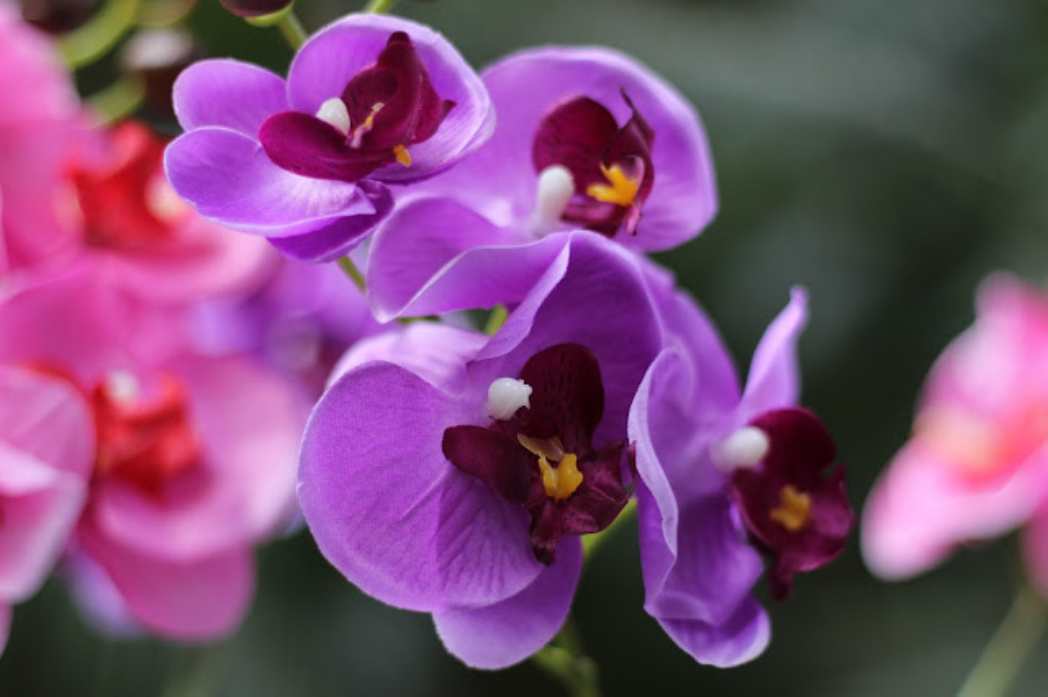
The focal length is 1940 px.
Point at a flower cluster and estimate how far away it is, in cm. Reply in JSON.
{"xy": [564, 359], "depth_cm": 34.6}
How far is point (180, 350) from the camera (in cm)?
47.3
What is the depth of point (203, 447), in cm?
47.1
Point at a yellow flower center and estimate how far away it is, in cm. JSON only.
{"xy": [551, 473], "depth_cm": 33.8}
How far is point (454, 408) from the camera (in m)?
0.34
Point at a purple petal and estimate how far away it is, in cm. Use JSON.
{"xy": [606, 87], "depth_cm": 37.8}
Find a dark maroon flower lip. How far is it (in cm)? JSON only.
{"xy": [549, 450], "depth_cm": 34.6}
